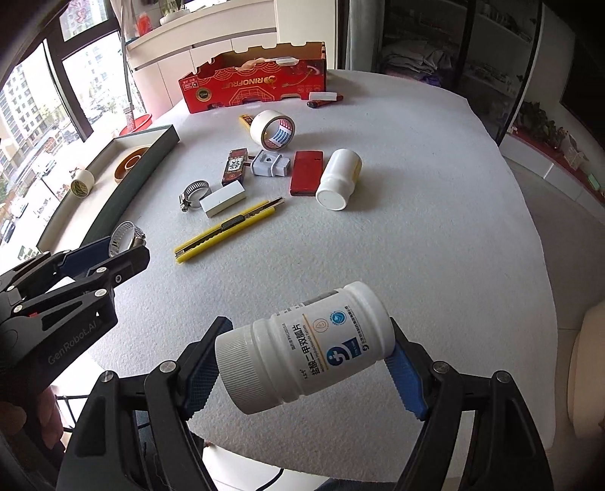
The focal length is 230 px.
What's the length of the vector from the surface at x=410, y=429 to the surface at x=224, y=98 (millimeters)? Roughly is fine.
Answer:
approximately 558 mm
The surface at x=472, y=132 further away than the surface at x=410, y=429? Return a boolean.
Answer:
true
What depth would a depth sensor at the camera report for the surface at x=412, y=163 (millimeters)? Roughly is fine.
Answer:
approximately 266 mm
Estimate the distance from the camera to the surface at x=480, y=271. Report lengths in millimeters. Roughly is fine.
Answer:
approximately 189 mm
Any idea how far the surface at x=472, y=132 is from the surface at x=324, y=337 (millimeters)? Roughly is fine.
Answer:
approximately 492 mm
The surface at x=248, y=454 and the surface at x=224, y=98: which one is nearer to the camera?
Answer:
the surface at x=248, y=454
